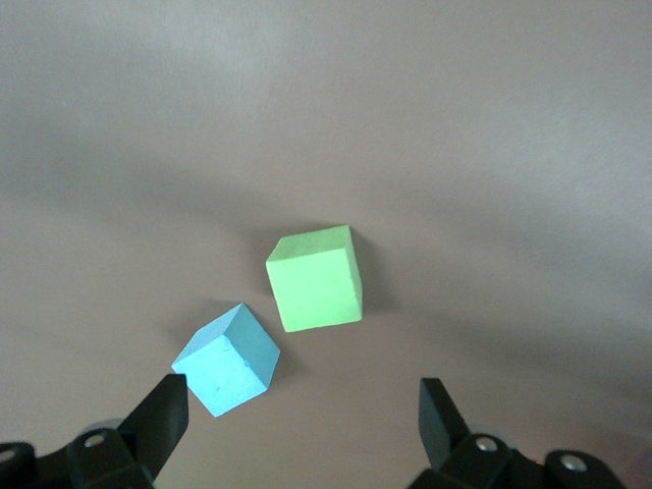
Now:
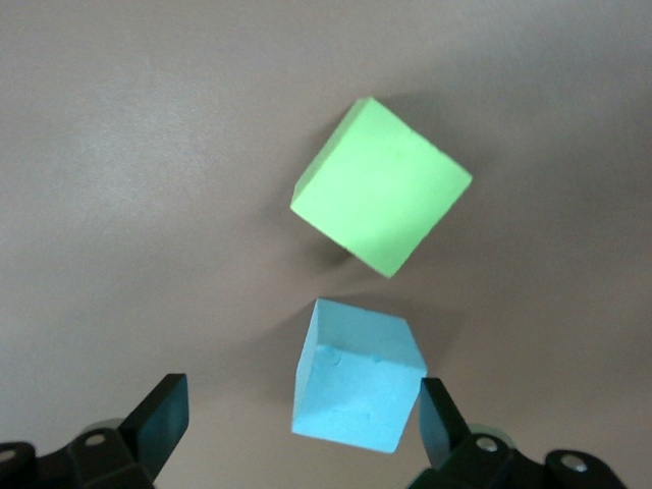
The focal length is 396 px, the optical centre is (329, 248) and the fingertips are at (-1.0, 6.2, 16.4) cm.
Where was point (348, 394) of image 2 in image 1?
[217, 370]
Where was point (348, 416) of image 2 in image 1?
[208, 381]
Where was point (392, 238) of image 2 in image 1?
[302, 317]
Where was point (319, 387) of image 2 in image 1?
[204, 355]
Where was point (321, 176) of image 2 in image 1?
[291, 263]
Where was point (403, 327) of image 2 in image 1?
[276, 354]
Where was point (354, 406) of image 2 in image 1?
[215, 378]
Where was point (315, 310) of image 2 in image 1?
[235, 308]
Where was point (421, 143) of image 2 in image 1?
[350, 285]
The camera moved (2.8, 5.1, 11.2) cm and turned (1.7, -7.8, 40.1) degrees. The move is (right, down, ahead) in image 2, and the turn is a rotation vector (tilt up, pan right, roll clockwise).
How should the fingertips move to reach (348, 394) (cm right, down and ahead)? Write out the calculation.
Match in image 1: (217, 370)
Lens distortion: small
With the camera's turn undone = (217, 370) rotated by (-1.7, 7.8, -40.1) degrees = (376, 406)
Shift in x = 376 - 348 = 28 px
Pixels from centre = 376 - 329 = 47 px
Depth = (focal length * move right - pixels from centre * move ahead) / shift = (396 * 2.8 - 47 * 11.2) / 28 = (1108.8 - 526.4) / 28 = 582.4 / 28 = 20.8 cm
Right of the camera = (x - centre x) * depth / focal length = (348 - 329) * 20.8 / 396 = 1.0 cm
Down from the camera = (y - centre y) * depth / focal length = (394 - 248) * 20.8 / 396 = 7.7 cm
Offset = (right, down, depth) - fingertips = (1.0, 7.7, 20.8) - (-1.0, 6.2, 16.4) = (2.0, 1.5, 4.4) cm
Is that point where the fingertips would close? no
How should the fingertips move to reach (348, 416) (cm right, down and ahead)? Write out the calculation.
Match in image 1: (208, 381)
Lens distortion: small
With the camera's turn undone = (208, 381) rotated by (-1.7, 7.8, -40.1) degrees = (376, 420)
Shift in x = 376 - 348 = 28 px
Pixels from centre = 376 - 329 = 47 px
Depth = (focal length * move right - pixels from centre * move ahead) / shift = (396 * 2.8 - 47 * 11.2) / 28 = (1108.8 - 526.4) / 28 = 582.4 / 28 = 20.8 cm
Right of the camera = (x - centre x) * depth / focal length = (348 - 329) * 20.8 / 396 = 1.0 cm
Down from the camera = (y - centre y) * depth / focal length = (416 - 248) * 20.8 / 396 = 8.8 cm
Offset = (right, down, depth) - fingertips = (1.0, 8.8, 20.8) - (-1.0, 6.2, 16.4) = (2.0, 2.6, 4.4) cm
Is that point where the fingertips would close? no
